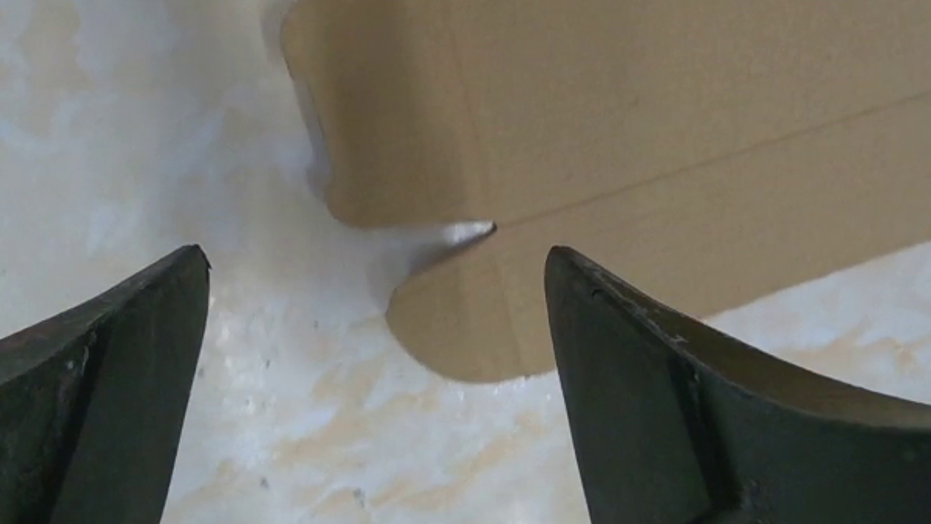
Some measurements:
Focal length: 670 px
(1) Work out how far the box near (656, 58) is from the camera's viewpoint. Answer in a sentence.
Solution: Relative to the camera, the box sits at a depth of 198 millimeters.
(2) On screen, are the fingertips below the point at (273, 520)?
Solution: No.
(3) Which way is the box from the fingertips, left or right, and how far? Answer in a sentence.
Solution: Seen from the wrist camera, the box is offset from the fingertips by 82 millimeters right.
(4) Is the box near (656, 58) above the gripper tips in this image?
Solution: Yes.
